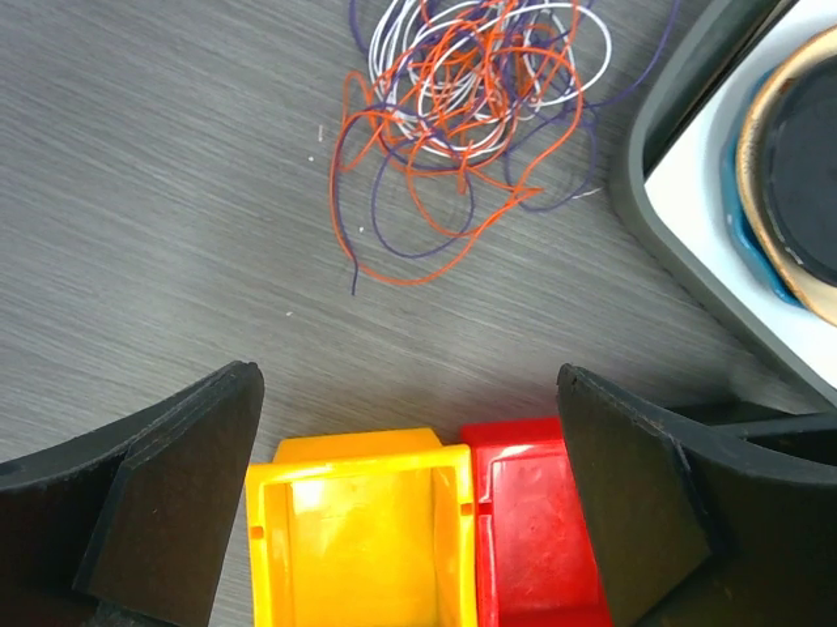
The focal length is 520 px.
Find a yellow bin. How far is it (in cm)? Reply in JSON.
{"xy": [361, 516], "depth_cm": 34.5}
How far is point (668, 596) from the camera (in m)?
0.09
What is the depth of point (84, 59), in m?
0.31
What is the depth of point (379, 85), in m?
0.33
